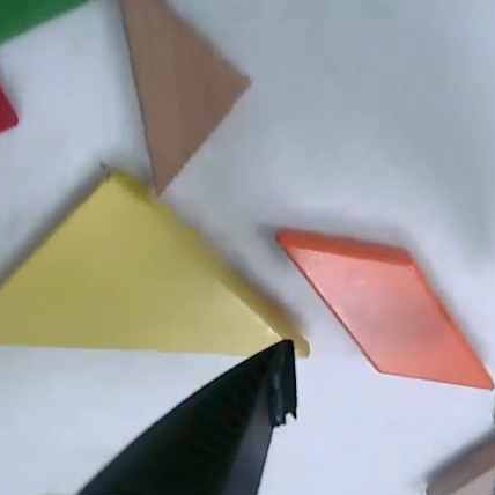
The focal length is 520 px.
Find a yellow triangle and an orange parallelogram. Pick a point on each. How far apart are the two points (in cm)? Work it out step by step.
Yellow triangle: pixel (126, 289), depth: about 14.4 cm
Orange parallelogram: pixel (385, 307), depth: about 15.6 cm
Difference across the image: about 7.3 cm
Depth difference = 15.6 - 14.4 = 1.2 cm
Total distance = sqrt(difference across the image^2 + depth difference^2) = sqrt(7.3^2 + 1.2^2) = 7.4 cm
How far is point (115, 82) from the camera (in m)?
0.124
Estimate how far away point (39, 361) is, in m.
0.159
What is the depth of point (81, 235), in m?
0.134
